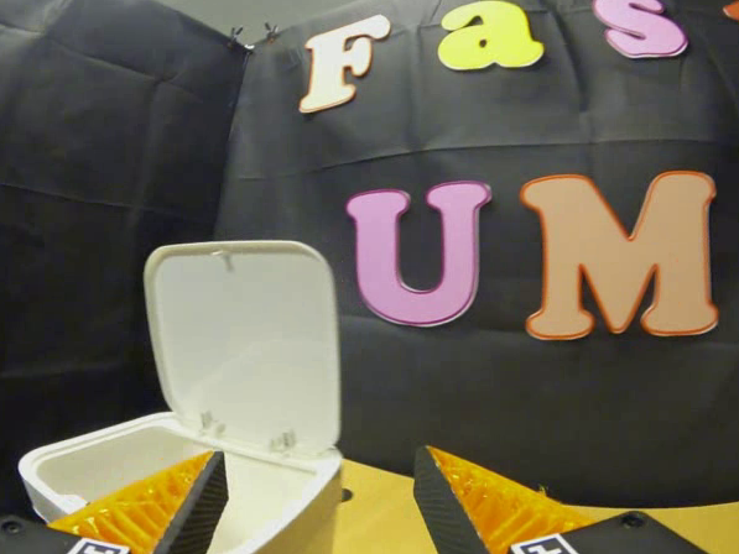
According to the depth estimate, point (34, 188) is 77cm from the camera.
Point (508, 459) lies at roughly 65cm from the camera.
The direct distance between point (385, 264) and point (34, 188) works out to 92cm.
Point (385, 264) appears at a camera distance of 84cm.
